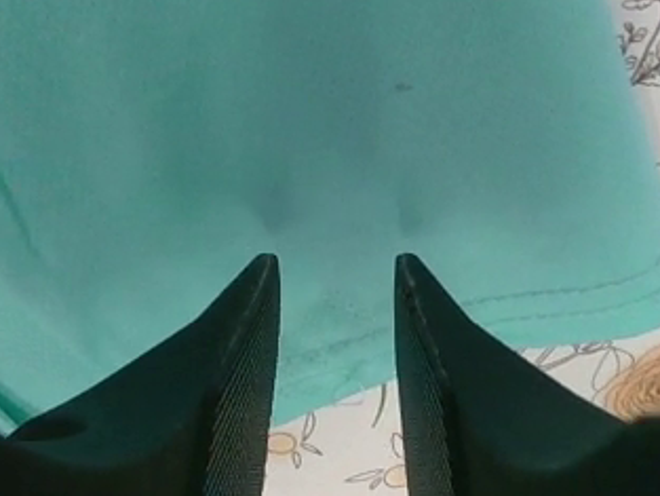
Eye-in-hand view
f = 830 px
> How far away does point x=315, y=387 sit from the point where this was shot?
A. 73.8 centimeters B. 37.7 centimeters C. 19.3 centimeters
C
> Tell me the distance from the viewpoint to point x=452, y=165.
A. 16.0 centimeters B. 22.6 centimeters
A
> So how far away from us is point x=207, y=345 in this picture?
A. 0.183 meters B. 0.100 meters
B
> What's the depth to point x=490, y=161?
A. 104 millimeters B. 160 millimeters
B
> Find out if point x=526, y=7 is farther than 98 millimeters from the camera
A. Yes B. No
A
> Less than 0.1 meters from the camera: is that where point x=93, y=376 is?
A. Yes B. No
B
